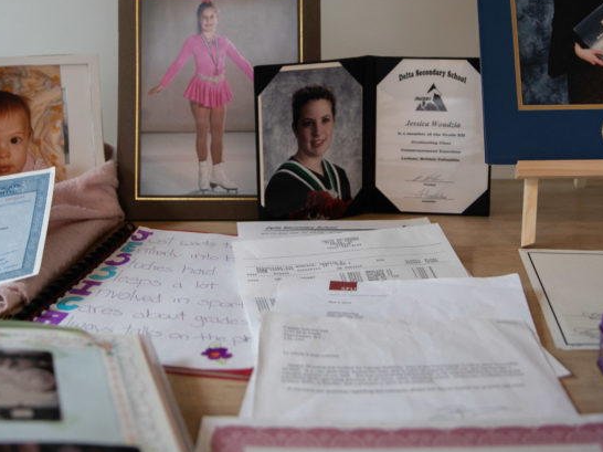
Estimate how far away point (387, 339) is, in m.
0.66
